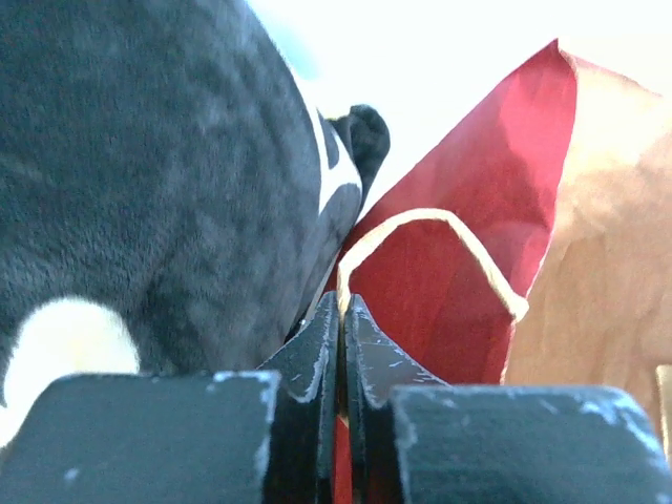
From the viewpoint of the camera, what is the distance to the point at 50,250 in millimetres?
108

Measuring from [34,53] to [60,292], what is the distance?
70 millimetres

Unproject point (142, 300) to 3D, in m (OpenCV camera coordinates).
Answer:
(-0.067, 0.016, 0.137)

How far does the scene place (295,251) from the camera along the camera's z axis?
22.1 centimetres

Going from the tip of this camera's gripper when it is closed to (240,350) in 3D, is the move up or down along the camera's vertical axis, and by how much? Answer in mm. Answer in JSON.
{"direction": "down", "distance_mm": 26}

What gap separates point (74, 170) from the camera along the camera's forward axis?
0.117 m

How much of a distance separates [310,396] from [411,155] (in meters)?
0.402

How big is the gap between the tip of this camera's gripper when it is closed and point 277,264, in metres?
0.068

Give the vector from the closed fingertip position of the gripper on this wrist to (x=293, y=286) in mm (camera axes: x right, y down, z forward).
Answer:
(-27, -1, 77)

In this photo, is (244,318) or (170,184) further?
(244,318)

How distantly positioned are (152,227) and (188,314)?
0.038 metres

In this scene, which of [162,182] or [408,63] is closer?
[162,182]

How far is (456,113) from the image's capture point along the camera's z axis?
1.352ft

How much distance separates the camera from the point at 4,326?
0.099 m

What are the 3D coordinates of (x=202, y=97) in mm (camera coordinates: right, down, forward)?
(-56, -63, 164)

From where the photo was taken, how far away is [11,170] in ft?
0.344

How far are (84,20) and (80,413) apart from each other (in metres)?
0.146

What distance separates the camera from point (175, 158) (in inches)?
5.88

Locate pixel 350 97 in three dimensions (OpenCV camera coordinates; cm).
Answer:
(0.9, -15.5, 40.7)

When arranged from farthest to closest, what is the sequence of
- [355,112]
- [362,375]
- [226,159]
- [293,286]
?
[355,112] → [293,286] → [226,159] → [362,375]

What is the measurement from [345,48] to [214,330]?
275 millimetres

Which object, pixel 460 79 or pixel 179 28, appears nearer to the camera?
pixel 179 28

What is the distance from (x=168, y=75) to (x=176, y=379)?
0.149 meters

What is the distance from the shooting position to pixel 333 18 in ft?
1.037

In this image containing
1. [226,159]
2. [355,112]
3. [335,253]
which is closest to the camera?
[226,159]

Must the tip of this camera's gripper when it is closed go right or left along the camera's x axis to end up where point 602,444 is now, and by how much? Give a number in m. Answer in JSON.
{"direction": "right", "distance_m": 0.019}

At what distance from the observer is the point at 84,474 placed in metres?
0.030
